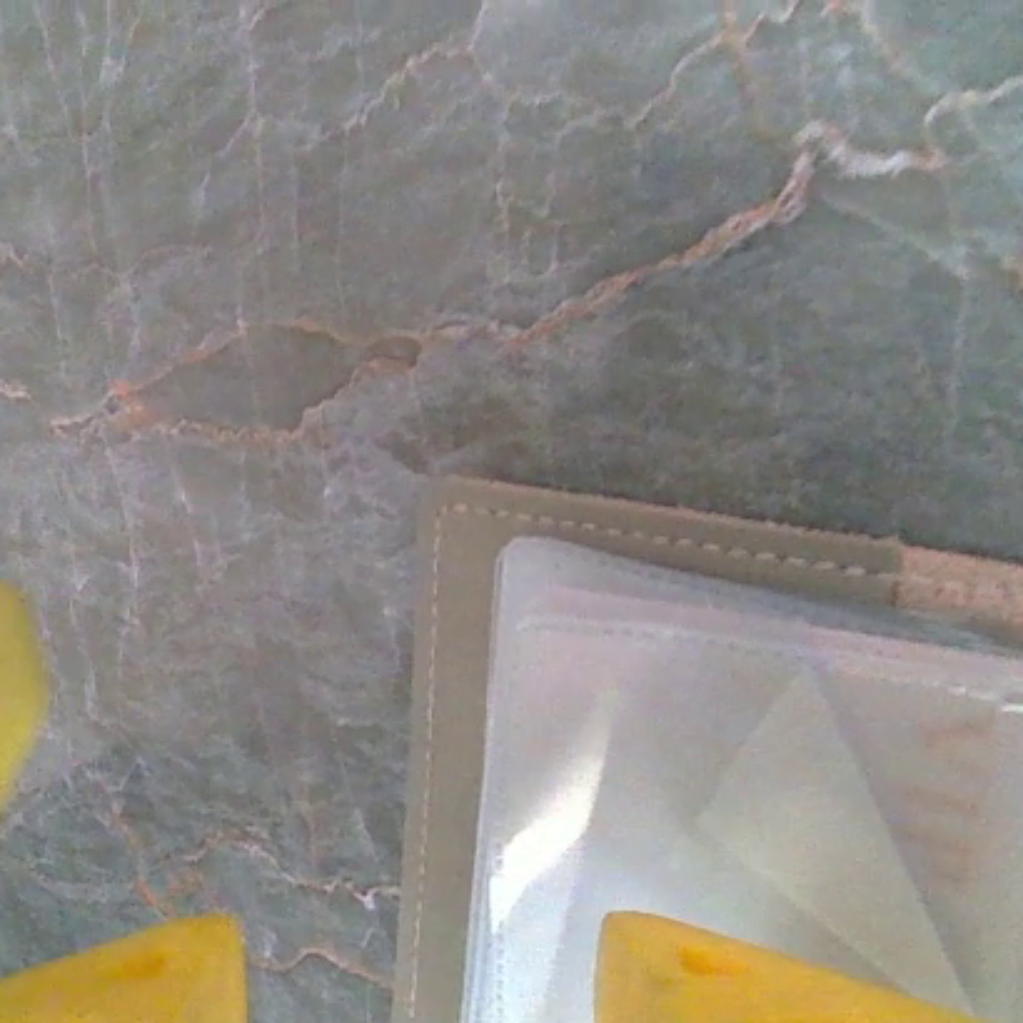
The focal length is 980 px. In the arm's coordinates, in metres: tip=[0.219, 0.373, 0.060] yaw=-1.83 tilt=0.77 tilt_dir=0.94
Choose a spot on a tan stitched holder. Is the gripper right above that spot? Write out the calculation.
Tan stitched holder: pixel (470, 517)
Going straight down, the gripper lands at: (563, 868)
Gap right in the image ≈ -0.027 m
Gap up in the image ≈ 0.036 m
Image right, in the arm's axes = (cos(yaw), sin(yaw)) = (cos(-1.83), sin(-1.83)) = (-0.256, -0.967)
Image up, in the arm's axes = (-sin(yaw), cos(yaw)) = (0.967, -0.256)
Move = gap right × image right + gap up × image up = -0.027 × (-0.256, -0.967) + 0.036 × (0.967, -0.256) = (0.042, 0.017) m
New position = tip + move = (0.219, 0.373) + (0.042, 0.017) = (0.261, 0.390) m
Distance to move = √(0.042² + 0.017²) = 0.045 m
Lined up (within 0.02 m)? 0.045 ≥ 0.02, so no
